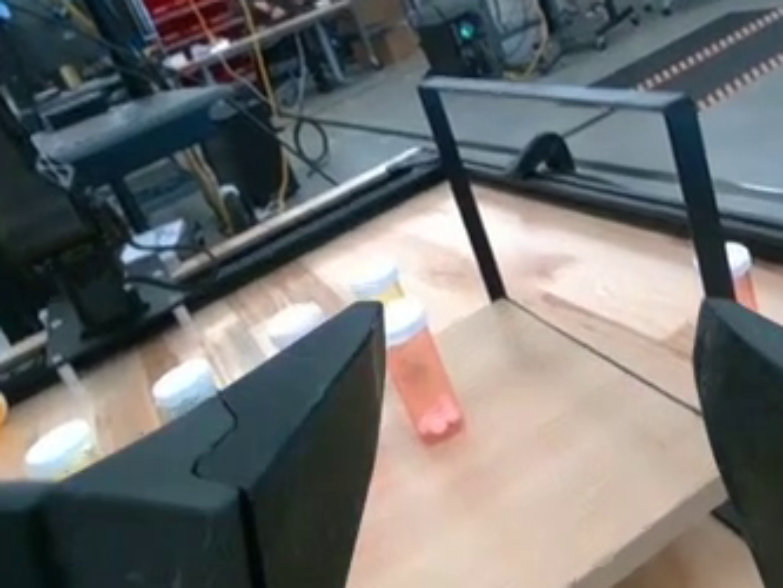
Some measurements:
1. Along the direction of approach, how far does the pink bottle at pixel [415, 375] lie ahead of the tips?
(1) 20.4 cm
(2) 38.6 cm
1
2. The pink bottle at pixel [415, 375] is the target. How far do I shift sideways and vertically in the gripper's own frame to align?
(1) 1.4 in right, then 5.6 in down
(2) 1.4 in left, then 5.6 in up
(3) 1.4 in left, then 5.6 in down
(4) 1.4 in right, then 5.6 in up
3
